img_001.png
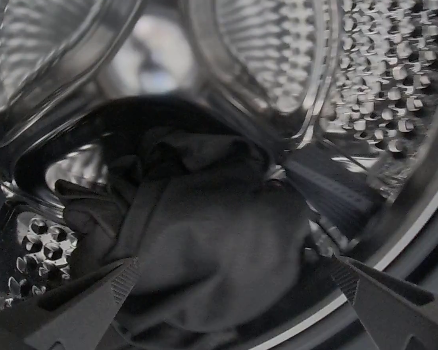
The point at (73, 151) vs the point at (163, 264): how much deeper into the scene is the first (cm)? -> 9.4 centimetres.
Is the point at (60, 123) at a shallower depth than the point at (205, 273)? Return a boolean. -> False
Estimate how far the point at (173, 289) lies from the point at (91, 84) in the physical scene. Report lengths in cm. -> 18.1 centimetres.
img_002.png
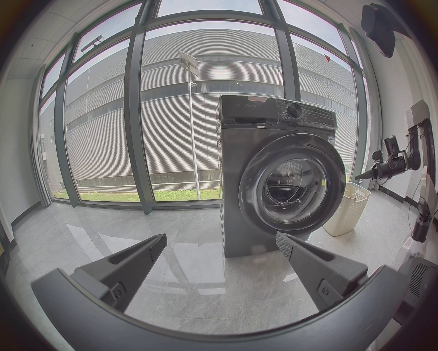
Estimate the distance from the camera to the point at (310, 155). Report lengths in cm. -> 46.2 centimetres.
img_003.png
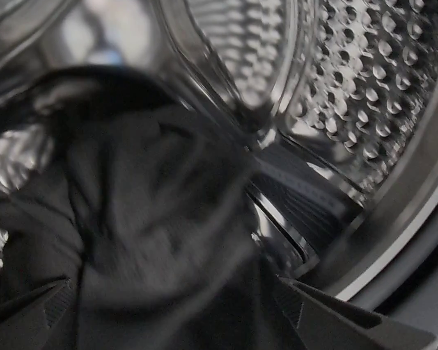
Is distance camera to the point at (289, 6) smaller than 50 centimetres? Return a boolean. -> True
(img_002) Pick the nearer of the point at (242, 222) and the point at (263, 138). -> The point at (263, 138).
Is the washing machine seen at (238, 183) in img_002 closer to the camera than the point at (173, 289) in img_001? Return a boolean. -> False
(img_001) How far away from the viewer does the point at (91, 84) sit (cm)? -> 16.2 centimetres.
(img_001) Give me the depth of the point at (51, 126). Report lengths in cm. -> 17.4 centimetres.
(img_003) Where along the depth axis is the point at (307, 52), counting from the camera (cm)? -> 25.5 centimetres.
